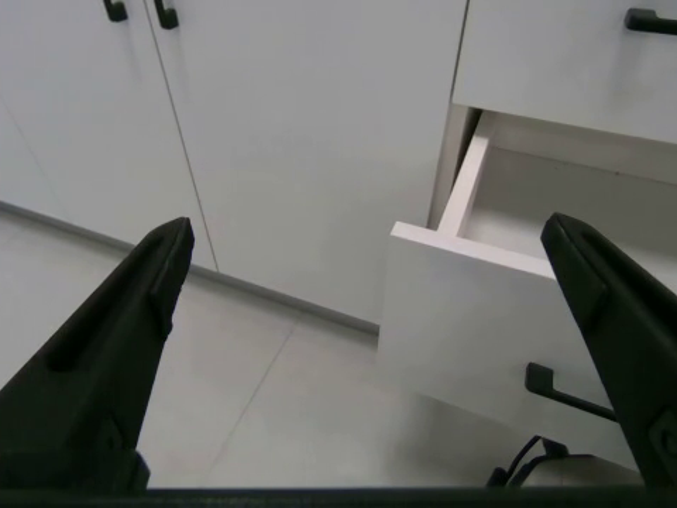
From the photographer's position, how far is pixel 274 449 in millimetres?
738

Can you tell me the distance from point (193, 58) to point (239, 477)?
615 millimetres

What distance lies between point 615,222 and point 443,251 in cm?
40.6

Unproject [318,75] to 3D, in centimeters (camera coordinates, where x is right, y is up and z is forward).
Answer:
(-2.4, 20.6, 53.2)

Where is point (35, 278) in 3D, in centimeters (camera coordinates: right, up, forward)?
(-64.0, -5.2, 96.1)

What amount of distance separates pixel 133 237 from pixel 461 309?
28.65 inches

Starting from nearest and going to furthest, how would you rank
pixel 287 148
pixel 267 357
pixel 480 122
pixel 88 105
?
pixel 480 122
pixel 287 148
pixel 88 105
pixel 267 357

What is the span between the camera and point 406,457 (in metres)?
0.724

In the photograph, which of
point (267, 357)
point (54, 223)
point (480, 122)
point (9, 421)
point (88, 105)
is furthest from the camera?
point (54, 223)

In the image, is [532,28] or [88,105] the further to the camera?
[88,105]

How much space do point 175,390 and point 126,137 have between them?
433 millimetres

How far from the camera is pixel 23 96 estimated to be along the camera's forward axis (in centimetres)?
74.6

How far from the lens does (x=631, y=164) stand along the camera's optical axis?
65.5 centimetres

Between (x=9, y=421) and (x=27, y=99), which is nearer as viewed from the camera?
(x=9, y=421)

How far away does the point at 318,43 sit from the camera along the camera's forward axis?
506 mm

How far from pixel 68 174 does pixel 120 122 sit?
0.215 meters

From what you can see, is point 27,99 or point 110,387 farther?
point 27,99

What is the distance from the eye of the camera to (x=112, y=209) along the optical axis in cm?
85.0

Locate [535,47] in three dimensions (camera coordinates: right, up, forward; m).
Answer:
(0.185, 0.195, 0.432)

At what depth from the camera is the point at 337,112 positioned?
55.1 cm

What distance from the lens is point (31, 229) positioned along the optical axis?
1.046 meters

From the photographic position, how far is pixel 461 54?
0.459m

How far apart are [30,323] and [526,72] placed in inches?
37.81
